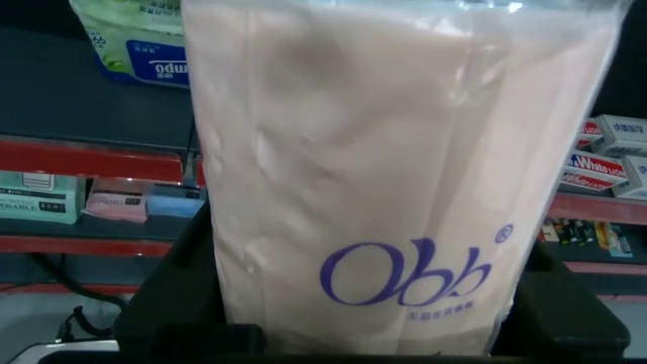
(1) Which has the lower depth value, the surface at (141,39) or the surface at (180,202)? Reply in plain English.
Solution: That would be the surface at (141,39).
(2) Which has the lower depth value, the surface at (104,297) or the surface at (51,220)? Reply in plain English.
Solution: That would be the surface at (51,220).
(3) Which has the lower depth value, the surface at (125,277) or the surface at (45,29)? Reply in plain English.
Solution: That would be the surface at (45,29).
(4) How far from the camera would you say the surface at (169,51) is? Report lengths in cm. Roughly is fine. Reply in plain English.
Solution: 33cm.
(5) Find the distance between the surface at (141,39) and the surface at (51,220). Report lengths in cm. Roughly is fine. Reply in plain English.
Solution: Somewhere around 56cm.
